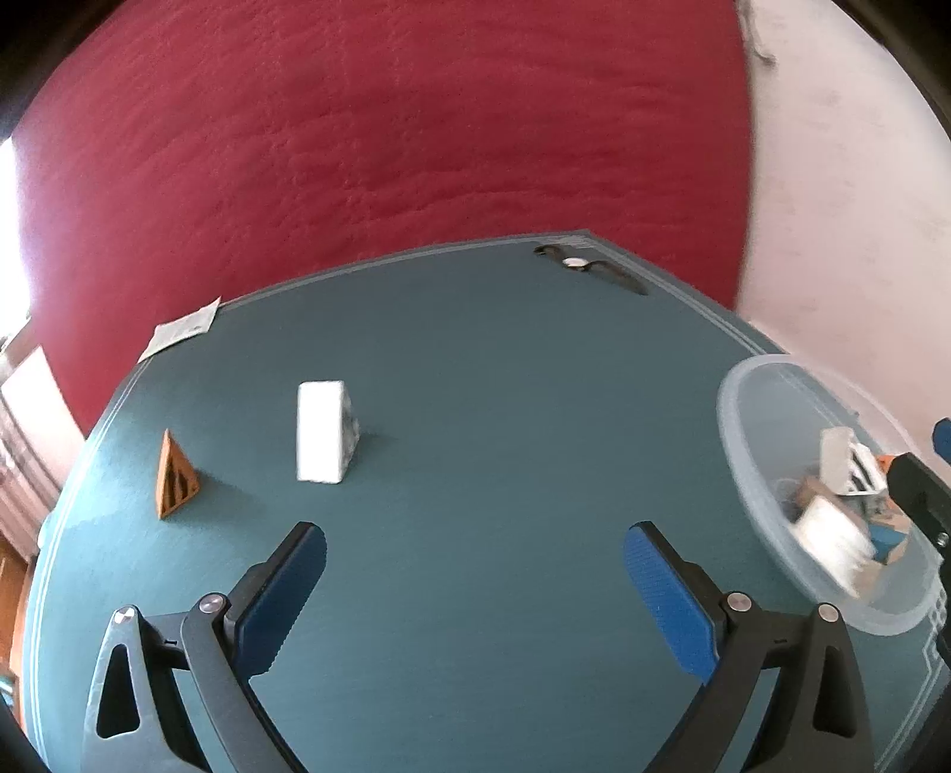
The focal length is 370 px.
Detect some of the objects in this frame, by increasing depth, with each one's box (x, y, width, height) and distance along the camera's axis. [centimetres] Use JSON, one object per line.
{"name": "orange triangular block", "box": [156, 429, 44, 90], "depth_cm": 17.8}
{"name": "white block", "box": [297, 381, 62, 102], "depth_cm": 19.7}
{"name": "white paper", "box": [138, 297, 83, 66], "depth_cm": 41.8}

